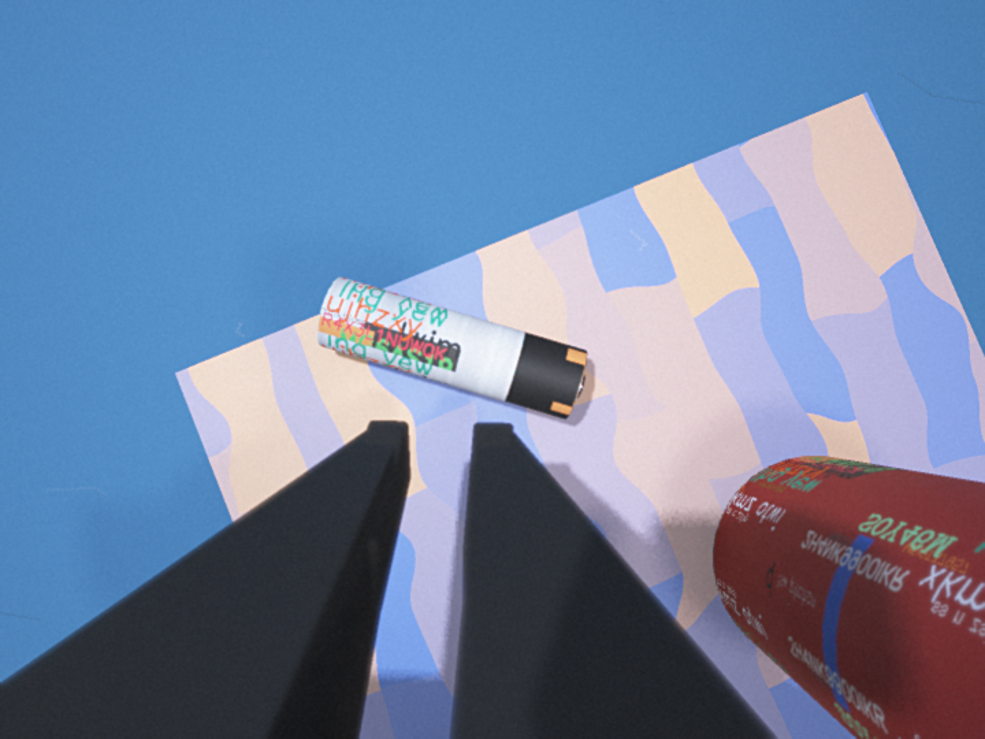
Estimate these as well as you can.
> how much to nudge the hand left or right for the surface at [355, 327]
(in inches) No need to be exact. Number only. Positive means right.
-1
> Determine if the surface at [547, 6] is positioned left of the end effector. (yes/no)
no
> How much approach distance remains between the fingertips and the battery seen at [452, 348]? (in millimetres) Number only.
43
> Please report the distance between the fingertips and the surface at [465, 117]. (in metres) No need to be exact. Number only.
0.10
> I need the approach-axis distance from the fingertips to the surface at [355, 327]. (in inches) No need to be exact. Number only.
2
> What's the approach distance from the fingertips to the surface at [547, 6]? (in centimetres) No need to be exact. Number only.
10
